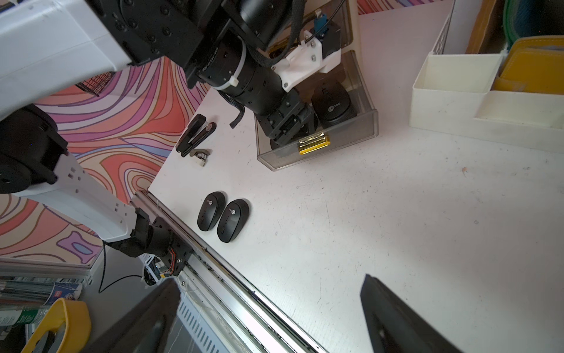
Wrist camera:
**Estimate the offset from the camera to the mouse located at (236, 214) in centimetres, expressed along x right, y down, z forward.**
[-8.2, 8.0, 44.4]

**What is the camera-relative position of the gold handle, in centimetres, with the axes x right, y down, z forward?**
[7.1, -5.2, 32.0]

